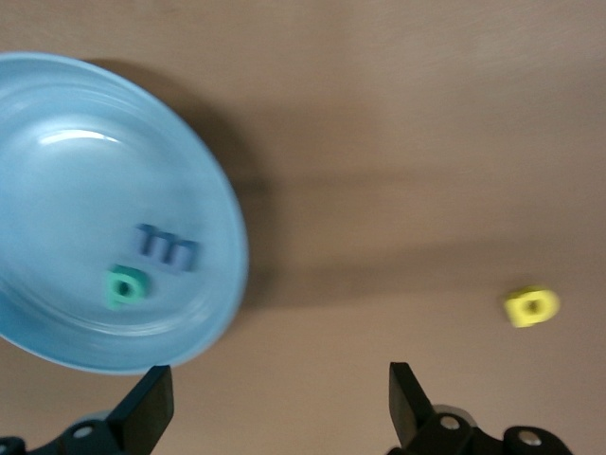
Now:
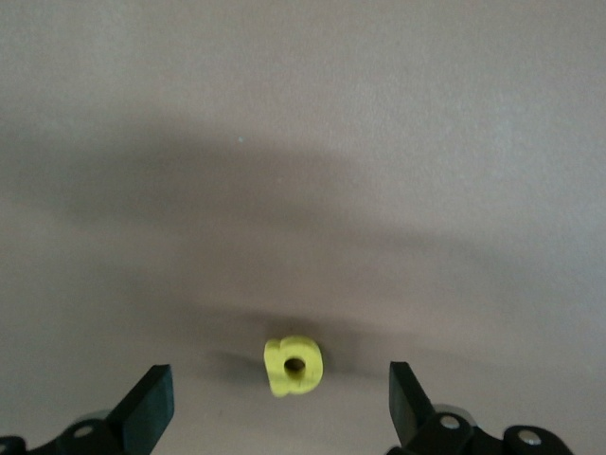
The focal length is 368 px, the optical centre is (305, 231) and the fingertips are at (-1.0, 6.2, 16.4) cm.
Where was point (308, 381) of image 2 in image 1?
[546, 313]
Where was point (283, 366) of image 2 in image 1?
[523, 307]
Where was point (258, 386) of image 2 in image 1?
[500, 323]
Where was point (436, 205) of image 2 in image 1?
out of view
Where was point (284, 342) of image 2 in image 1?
[522, 292]
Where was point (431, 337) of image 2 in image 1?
out of view
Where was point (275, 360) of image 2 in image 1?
[516, 305]
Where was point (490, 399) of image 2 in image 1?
out of view
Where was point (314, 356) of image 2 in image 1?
[549, 297]
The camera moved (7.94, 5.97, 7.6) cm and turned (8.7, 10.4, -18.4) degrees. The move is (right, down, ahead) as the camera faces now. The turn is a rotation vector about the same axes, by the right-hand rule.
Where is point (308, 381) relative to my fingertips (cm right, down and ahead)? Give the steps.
In image 1: (546, 313)
Lens distortion: small
Without the rotation = (546, 313) rotated by (-8.7, -10.4, 18.4) degrees = (427, 424)
Parallax in x = 427 - 308 = 119 px
Pixels from centre = 427 - 305 = 122 px
Depth = (focal length * move right - pixels from centre * move ahead) / parallax = (368 * 7.94 - 122 * 7.6) / 119 = (2921.92 - 927.2) / 119 = 1994.72 / 119 = 16.8 cm
Right of the camera = (x - centre x) * depth / focal length = (308 - 305) * 16.8 / 368 = 0.1 cm
Down from the camera = (y - centre y) * depth / focal length = (381 - 231) * 16.8 / 368 = 6.8 cm
From the fingertips = (right, down, depth) - fingertips = (0.1, 6.8, 16.8) - (-1.0, 6.2, 16.4) = (1.1, 0.6, 0.4) cm
Would the fingertips close on that exact spot? yes
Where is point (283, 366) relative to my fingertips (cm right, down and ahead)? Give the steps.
In image 1: (523, 307)
Lens distortion: small
Without the rotation = (523, 307) rotated by (-8.7, -10.4, 18.4) degrees = (409, 412)
Parallax in x = 409 - 283 = 126 px
Pixels from centre = 409 - 305 = 104 px
Depth = (focal length * move right - pixels from centre * move ahead) / parallax = (368 * 7.94 - 104 * 7.6) / 126 = (2921.92 - 790.4) / 126 = 2131.52 / 126 = 16.9 cm
Right of the camera = (x - centre x) * depth / focal length = (283 - 305) * 16.9 / 368 = -1.0 cm
Down from the camera = (y - centre y) * depth / focal length = (366 - 231) * 16.9 / 368 = 6.2 cm
From the fingertips = (right, down, depth) - fingertips = (-1.0, 6.2, 16.9) - (-1.0, 6.2, 16.4) = (0.0, 0.0, 0.5) cm
Would the fingertips close on that exact spot? yes
